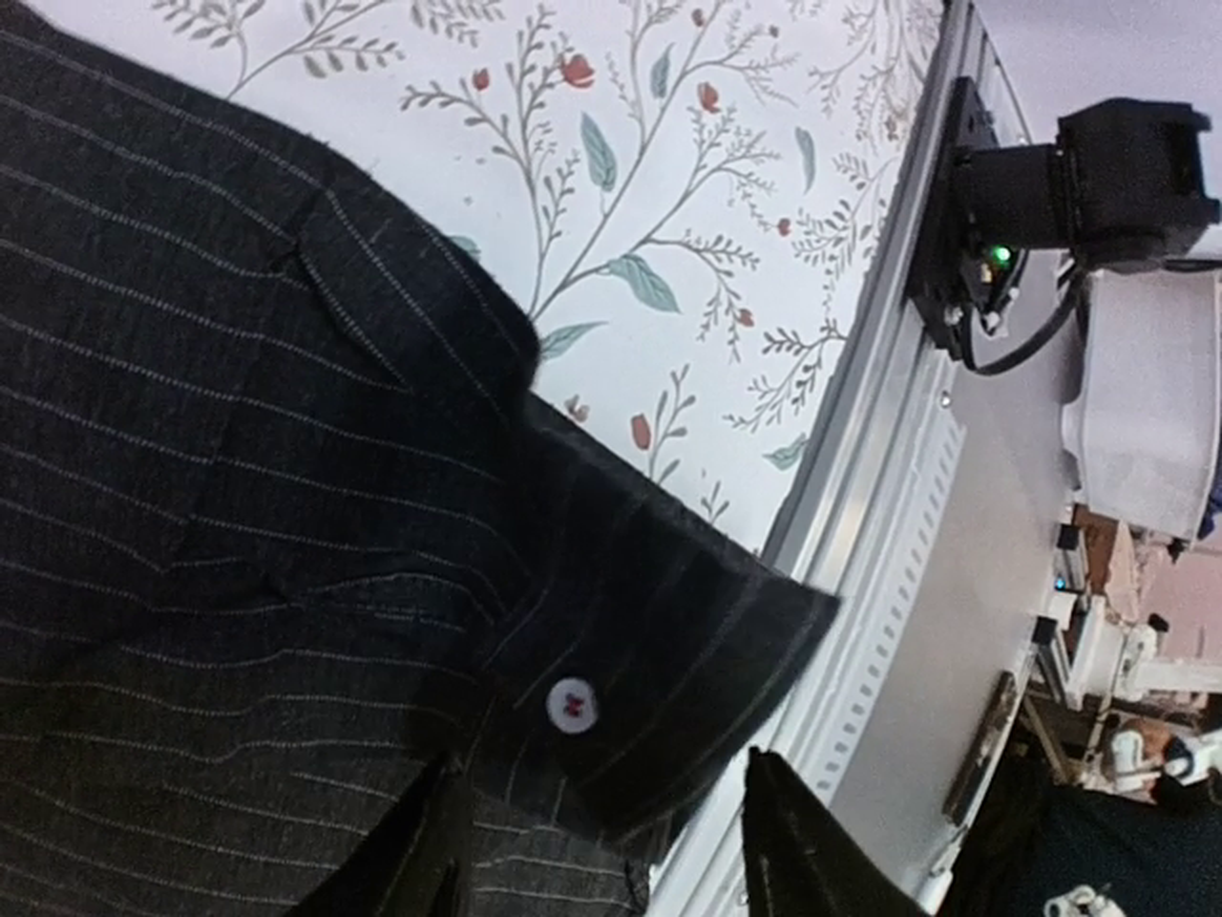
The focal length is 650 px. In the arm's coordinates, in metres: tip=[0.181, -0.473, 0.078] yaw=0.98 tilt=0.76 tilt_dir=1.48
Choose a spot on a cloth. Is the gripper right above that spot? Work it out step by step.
Cloth: at (312, 554)
Where the gripper would land: (427, 648)
Gap right in the image ≈ -0.026 m
Gap up in the image ≈ 0.027 m
Image right, in the arm's axes = (cos(yaw), sin(yaw)) = (cos(0.98), sin(0.98)) = (0.557, 0.830)
Image up, in the arm's axes = (-sin(yaw), cos(yaw)) = (-0.830, 0.557)
Move = gap right × image right + gap up × image up = -0.026 × (0.557, 0.830) + 0.027 × (-0.830, 0.557) = (-0.037, -0.007) m
New position = tip + move = (0.181, -0.473) + (-0.037, -0.007) = (0.144, -0.480) m
Distance to move = √((-0.037)² + (-0.007)²) = 0.038 m
Lined up (within 0.02 m)? 0.038 ≥ 0.02, so no
